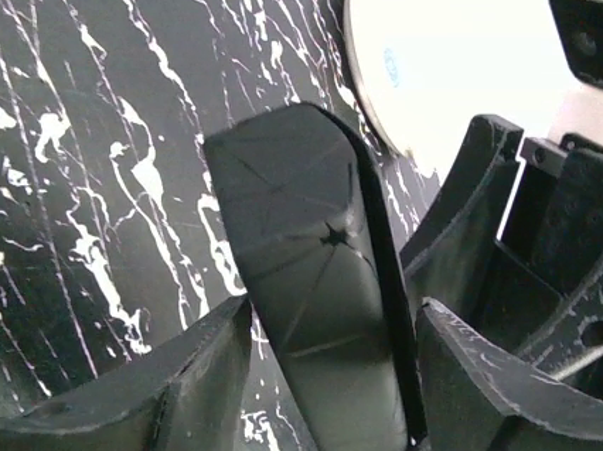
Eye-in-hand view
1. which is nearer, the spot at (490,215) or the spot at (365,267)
The spot at (365,267)
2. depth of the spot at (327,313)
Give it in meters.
0.122 m
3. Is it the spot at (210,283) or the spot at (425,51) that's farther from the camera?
The spot at (425,51)
